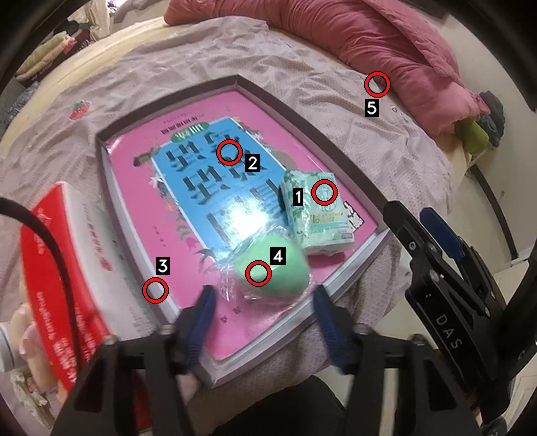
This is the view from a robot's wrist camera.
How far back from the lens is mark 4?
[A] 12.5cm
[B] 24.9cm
[A]
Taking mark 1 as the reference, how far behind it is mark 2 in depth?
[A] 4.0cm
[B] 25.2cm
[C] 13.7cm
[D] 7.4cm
[A]
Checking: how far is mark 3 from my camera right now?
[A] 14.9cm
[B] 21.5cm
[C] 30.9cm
[A]
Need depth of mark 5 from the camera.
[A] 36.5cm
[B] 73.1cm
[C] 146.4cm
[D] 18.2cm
[A]
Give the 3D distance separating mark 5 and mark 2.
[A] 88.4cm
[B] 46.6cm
[B]
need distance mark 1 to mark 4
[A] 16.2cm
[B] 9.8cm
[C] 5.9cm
[B]
